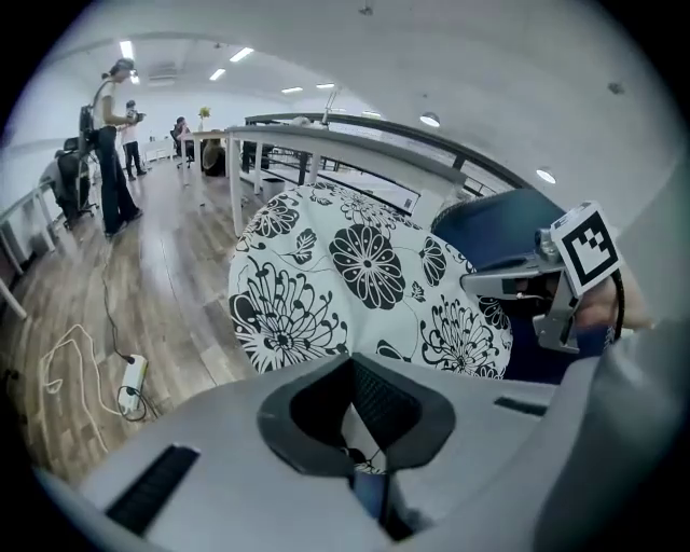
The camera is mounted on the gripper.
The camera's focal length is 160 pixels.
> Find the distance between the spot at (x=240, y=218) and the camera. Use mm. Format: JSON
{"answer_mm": 1069}
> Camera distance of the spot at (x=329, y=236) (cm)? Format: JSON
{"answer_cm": 19.5}
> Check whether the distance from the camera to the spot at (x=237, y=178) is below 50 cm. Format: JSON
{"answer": false}
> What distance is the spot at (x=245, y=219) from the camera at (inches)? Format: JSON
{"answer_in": 46.4}
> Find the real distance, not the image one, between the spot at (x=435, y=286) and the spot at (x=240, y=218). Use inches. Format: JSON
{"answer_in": 52.6}
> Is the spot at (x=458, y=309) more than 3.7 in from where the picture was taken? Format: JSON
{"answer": true}
